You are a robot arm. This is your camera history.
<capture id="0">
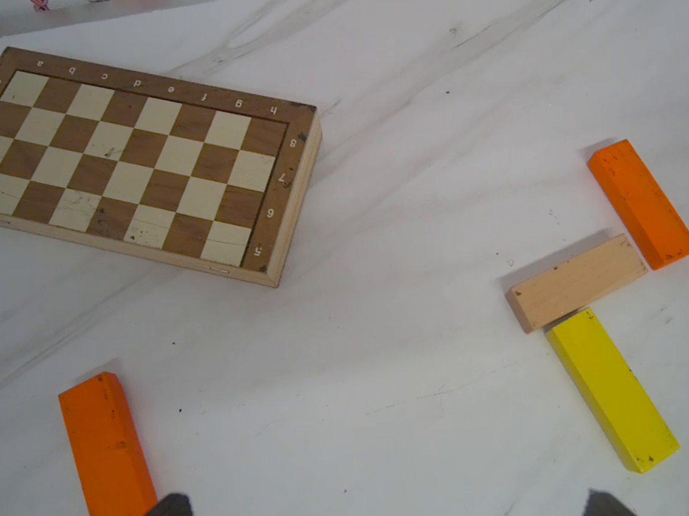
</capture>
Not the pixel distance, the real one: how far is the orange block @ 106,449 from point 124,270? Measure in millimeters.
111
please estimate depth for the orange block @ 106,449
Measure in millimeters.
243
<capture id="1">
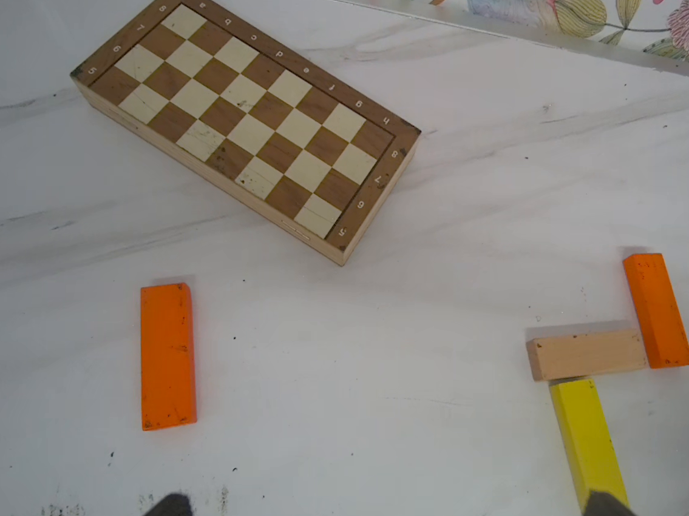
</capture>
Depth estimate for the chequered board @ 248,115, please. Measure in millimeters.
330
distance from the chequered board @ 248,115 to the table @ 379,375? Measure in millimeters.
209
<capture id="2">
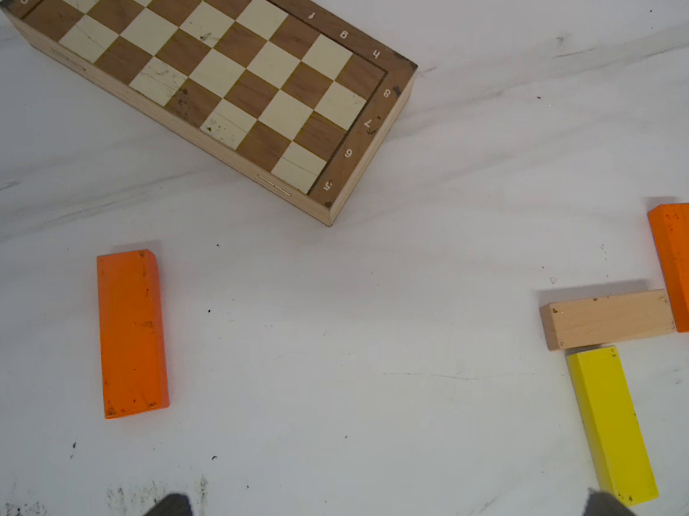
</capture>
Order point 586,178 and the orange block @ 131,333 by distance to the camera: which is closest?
orange block @ 131,333
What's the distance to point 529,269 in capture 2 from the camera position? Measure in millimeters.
278
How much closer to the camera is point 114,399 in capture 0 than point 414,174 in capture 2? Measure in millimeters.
43
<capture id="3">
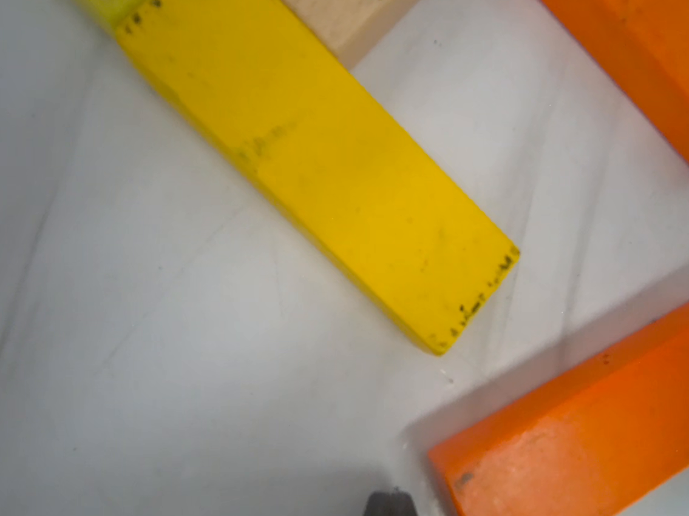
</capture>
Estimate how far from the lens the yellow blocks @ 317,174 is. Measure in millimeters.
86
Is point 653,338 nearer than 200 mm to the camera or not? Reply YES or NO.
YES.
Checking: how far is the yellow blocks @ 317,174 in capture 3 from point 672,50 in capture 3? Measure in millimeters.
93
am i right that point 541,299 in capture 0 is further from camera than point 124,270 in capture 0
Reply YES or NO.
NO.
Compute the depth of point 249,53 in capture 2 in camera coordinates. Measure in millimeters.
287
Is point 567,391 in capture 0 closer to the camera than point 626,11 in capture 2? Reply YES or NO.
YES.
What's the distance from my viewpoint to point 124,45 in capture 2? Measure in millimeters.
285
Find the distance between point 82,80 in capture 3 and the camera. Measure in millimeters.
99
